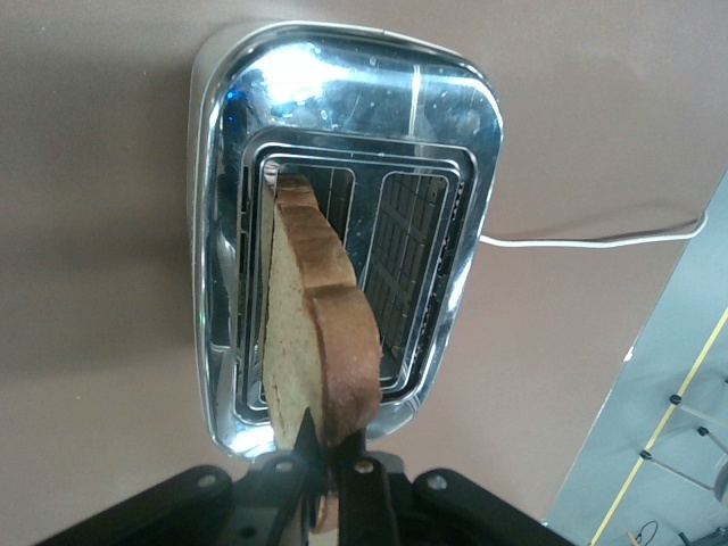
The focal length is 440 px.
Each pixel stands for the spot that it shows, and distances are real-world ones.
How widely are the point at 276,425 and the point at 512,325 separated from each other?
458 millimetres

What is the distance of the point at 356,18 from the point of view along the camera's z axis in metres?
0.34

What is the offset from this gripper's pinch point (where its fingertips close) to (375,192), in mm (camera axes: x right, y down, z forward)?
(15, -100, 55)

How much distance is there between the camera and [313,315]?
0.448 feet

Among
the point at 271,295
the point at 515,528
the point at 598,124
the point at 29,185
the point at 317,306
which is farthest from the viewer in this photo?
the point at 598,124

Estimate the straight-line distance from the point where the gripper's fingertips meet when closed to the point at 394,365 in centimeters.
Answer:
13.5

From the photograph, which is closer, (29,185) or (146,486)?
(29,185)

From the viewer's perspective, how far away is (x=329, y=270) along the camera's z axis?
151 mm

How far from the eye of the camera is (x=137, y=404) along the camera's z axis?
1.430 feet

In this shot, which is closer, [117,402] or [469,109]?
[469,109]

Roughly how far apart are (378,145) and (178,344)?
31.4cm

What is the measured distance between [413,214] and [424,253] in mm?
24

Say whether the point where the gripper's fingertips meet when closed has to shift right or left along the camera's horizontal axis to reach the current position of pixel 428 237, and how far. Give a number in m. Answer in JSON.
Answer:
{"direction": "right", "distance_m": 0.046}

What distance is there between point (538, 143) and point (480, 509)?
1.445 feet

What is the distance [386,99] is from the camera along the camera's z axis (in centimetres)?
19.5

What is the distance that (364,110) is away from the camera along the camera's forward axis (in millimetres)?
194

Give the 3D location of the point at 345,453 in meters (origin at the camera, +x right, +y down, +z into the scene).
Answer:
(-0.006, 0.052, 0.128)

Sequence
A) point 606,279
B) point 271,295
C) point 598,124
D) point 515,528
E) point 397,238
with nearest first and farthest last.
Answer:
1. point 515,528
2. point 271,295
3. point 397,238
4. point 598,124
5. point 606,279

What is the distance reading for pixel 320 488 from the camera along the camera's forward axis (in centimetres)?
12.9

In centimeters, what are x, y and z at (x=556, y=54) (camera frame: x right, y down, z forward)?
(18.4, -21.4, 42.3)

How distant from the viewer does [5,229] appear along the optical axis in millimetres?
326

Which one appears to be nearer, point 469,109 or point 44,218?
point 469,109

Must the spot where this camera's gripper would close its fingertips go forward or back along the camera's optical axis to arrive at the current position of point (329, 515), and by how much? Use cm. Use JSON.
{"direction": "back", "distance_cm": 3.3}

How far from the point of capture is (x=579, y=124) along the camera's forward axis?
47.1 cm

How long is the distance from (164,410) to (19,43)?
1.099ft

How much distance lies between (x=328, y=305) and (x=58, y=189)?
11.72 inches

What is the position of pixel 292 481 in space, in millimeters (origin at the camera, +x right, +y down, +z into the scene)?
(-19, 53, 112)
